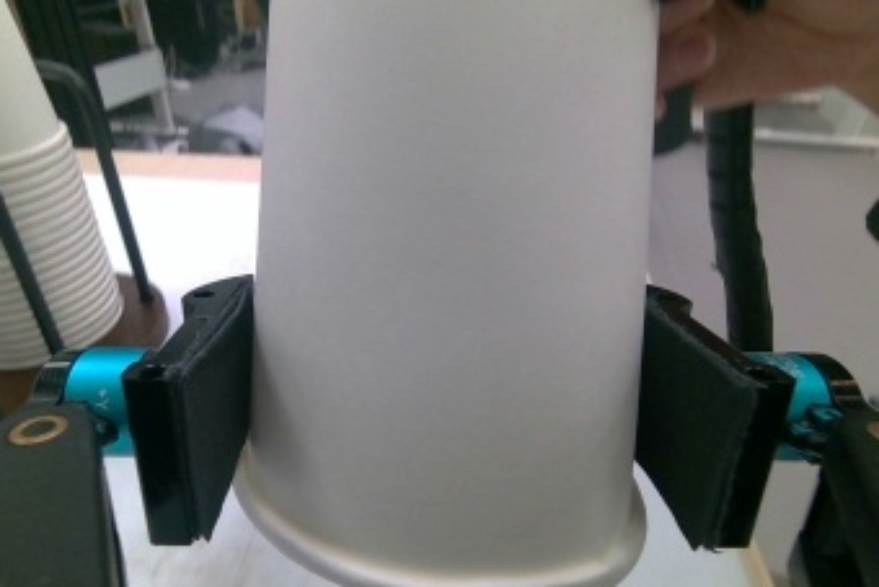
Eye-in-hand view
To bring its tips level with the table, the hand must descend 107 mm.
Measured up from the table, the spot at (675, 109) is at 132 mm.
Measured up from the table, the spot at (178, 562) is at 0 mm.
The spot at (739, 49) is 147 mm above the table.
